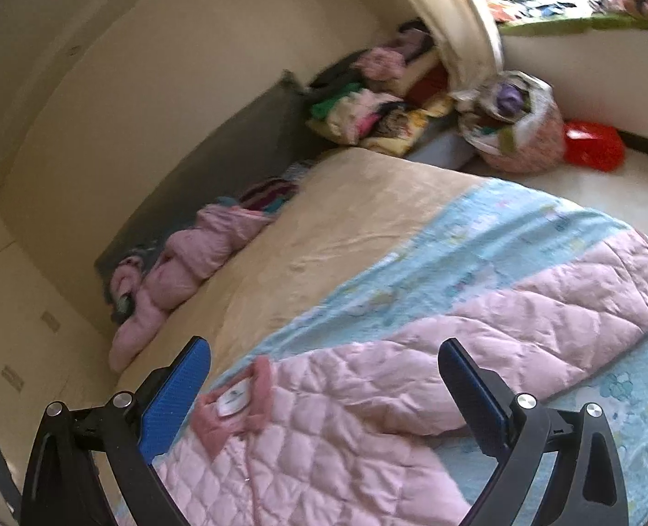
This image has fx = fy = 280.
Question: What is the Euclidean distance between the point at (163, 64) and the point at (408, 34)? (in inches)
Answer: Approx. 70.5 inches.

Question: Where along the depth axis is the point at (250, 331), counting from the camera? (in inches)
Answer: Approx. 28.7 inches.

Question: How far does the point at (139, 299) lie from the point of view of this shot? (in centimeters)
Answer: Approx. 135.6 centimeters.

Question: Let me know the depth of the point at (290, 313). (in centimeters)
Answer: Approx. 67.9 centimeters.

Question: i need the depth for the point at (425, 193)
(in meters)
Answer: Approx. 0.681 meters.

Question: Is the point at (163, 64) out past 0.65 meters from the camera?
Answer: Yes.

